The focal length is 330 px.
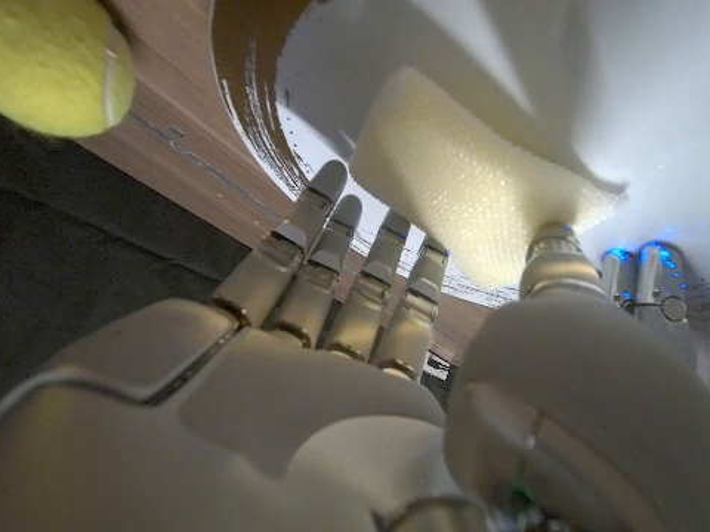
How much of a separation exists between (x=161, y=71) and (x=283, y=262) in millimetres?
156

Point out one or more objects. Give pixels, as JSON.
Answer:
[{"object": "pale yellow sponge", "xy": [468, 186]}]

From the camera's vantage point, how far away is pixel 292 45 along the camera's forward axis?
0.122 metres

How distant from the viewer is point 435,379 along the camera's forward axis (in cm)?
84.4

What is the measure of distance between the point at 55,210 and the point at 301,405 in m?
0.549

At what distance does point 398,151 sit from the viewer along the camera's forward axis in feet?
0.391

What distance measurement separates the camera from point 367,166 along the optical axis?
0.419 ft

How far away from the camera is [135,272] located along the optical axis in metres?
0.498

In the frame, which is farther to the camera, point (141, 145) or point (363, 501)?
point (141, 145)

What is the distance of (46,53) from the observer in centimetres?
13.8

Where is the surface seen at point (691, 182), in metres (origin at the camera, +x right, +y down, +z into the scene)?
(0.105, -0.024, 0.100)

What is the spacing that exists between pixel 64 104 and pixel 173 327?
0.471 feet

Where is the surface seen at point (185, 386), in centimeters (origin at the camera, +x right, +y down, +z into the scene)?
(-3.0, 2.0, 5.9)

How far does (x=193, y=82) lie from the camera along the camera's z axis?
0.186 metres

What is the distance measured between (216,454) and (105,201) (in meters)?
0.547

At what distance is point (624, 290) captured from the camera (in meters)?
0.130

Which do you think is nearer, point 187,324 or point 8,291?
point 187,324
